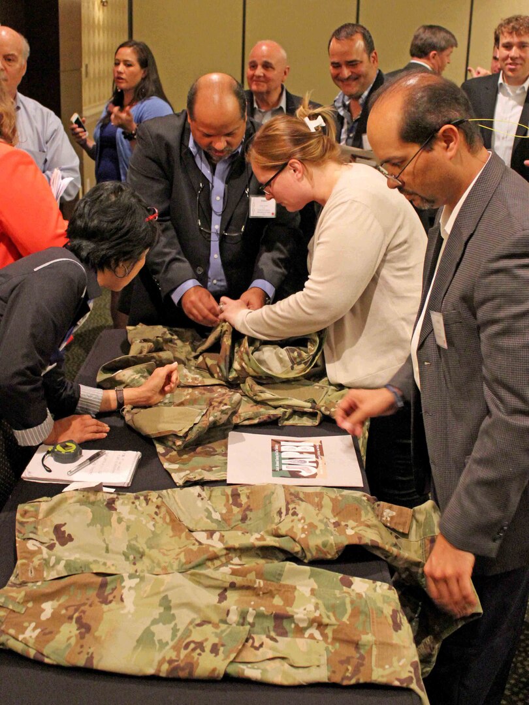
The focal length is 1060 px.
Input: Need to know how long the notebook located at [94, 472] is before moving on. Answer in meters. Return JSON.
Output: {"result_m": 0.21}
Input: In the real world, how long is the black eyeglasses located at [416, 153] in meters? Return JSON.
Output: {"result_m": 0.16}
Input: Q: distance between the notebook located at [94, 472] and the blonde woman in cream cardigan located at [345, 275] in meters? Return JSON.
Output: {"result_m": 0.67}
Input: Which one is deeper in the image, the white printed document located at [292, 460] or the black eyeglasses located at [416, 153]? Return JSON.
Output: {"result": "white printed document"}
